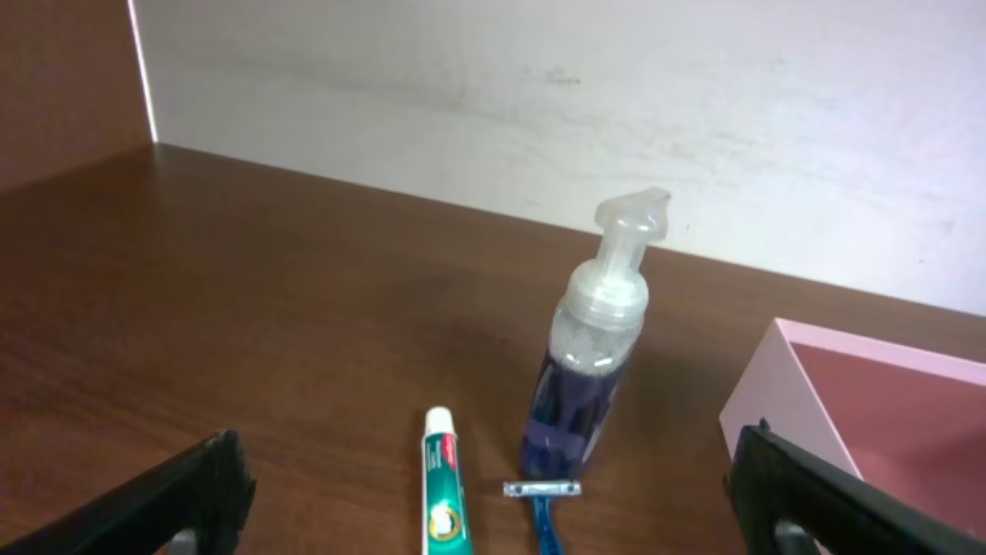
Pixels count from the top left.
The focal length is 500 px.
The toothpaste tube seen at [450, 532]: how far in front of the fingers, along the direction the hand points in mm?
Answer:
95
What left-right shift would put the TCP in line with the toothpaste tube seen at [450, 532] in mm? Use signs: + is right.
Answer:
-21
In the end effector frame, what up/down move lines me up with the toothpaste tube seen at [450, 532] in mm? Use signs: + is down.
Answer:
148
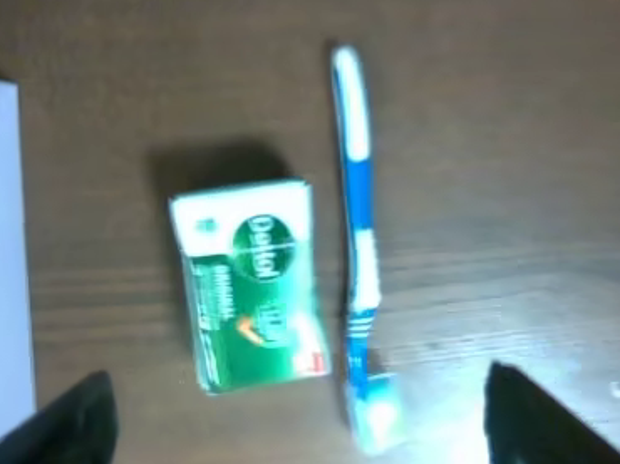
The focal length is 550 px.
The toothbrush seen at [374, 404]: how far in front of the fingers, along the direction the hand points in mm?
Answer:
124
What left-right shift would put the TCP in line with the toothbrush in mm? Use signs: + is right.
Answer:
44
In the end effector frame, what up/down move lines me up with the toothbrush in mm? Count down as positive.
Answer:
125
